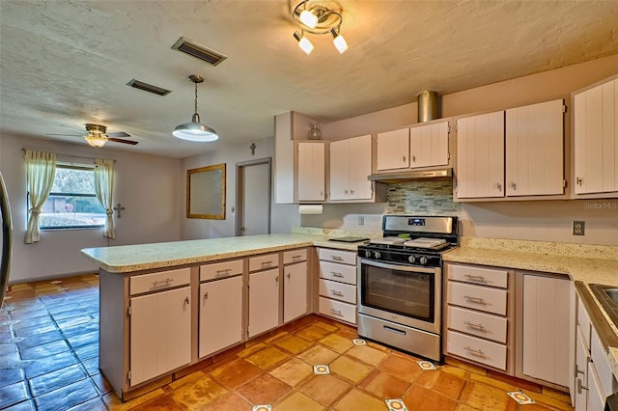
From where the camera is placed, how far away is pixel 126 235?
233 inches

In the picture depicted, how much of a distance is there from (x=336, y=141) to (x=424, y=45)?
1499 mm

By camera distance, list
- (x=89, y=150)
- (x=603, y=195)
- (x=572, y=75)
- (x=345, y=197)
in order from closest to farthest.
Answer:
(x=603, y=195) < (x=572, y=75) < (x=345, y=197) < (x=89, y=150)

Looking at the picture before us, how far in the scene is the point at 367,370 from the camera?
7.55ft

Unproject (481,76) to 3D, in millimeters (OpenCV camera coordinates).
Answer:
(1520, -1137, 2572)

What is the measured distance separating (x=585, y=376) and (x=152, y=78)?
3592 millimetres

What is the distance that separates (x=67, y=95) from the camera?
3.00 m

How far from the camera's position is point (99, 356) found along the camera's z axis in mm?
2277

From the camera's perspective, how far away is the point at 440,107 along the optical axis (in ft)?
9.86

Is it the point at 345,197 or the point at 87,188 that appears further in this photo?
the point at 87,188

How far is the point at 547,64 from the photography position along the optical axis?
7.67 ft

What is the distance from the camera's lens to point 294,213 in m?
4.30

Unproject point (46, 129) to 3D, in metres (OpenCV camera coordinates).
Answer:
(-3.88, -1.12, 4.31)

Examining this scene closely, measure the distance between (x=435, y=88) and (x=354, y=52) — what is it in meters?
1.07

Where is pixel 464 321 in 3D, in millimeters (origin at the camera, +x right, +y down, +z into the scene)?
(1235, 922, 2311)

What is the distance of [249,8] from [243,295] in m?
2.15

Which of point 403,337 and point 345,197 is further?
point 345,197

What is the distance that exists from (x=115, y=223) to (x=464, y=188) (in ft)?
20.0

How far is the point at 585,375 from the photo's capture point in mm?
1419

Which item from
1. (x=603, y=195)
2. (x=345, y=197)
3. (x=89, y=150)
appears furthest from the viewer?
(x=89, y=150)

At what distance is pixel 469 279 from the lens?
2281mm

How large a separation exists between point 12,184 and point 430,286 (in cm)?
623

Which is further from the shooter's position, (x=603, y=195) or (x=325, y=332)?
(x=325, y=332)
